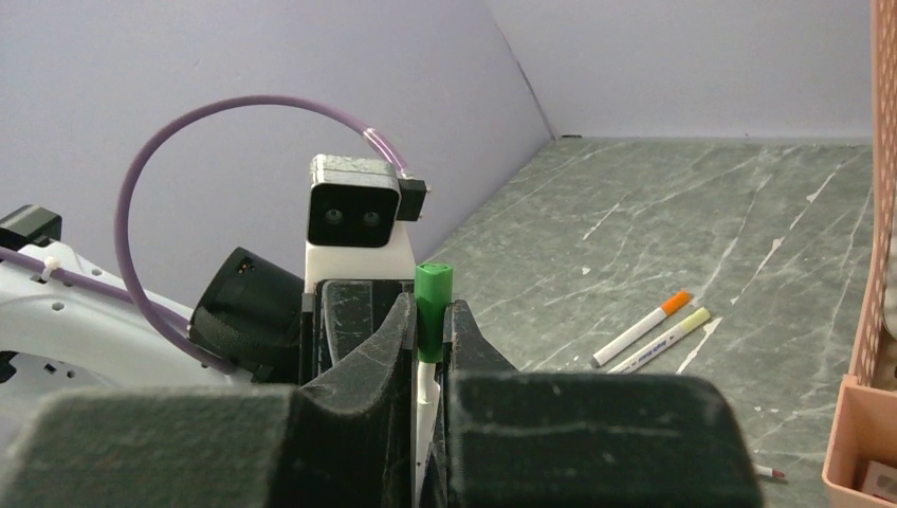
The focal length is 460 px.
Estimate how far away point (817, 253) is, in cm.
43.6
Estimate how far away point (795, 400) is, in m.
0.353
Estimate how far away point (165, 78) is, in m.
0.610
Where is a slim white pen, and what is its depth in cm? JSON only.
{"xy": [674, 304], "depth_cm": 47.2}
